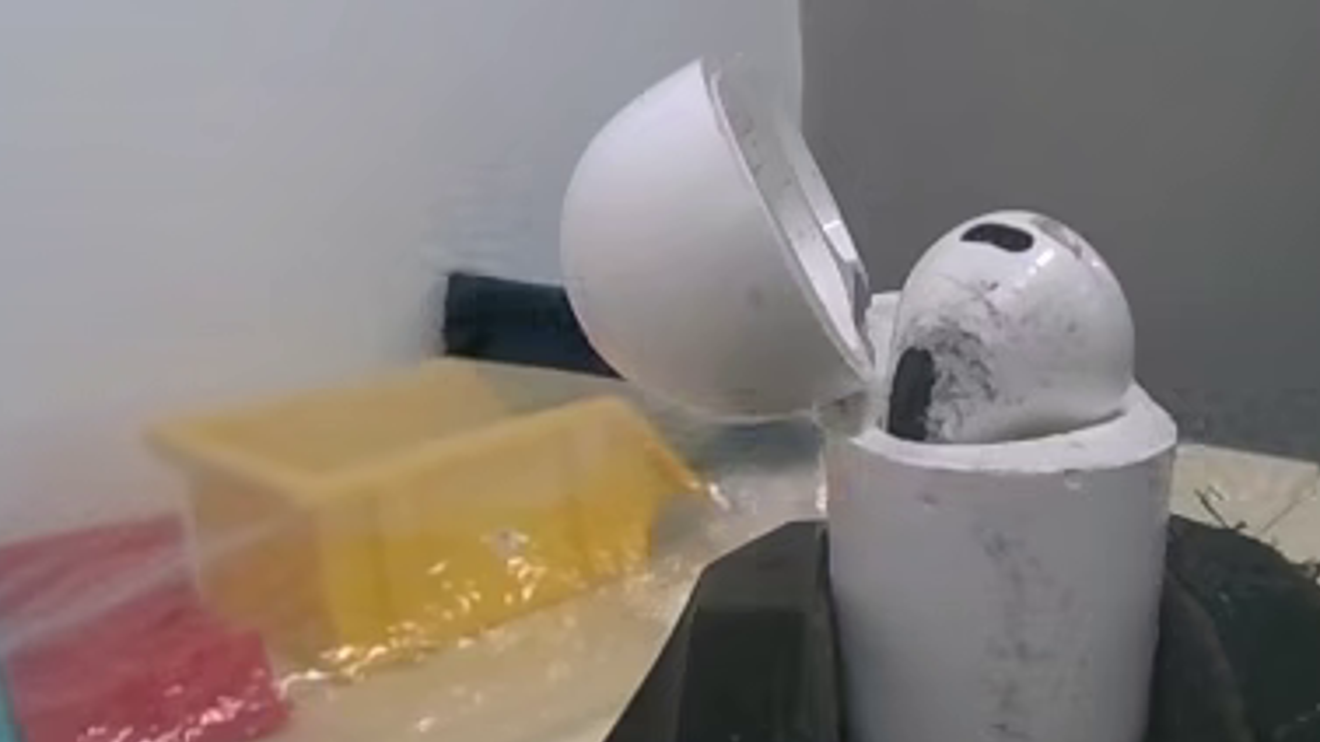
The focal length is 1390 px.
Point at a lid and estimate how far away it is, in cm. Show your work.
Position in the image: (716, 285)
Edge pixels: (635, 103), (777, 415)
Size in pixels = sqrt((777 - 635)^2 + (415 - 103)^2) = 343 px
True size: about 1.9 cm
Distance from the camera = focal length * true size / size in pixels = 1390 * 1.9 / 343 = 7.7 cm
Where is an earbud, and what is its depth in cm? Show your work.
Position in the image: (1013, 337)
Edge pixels: (894, 329), (1132, 329)
Size in pixels = 1132 - 894 = 238 px
True size: about 1.4 cm
Distance from the camera = focal length * true size / size in pixels = 1390 * 1.4 / 238 = 8.2 cm
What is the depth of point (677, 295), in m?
0.075
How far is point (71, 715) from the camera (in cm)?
39.0
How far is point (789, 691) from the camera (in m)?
0.074
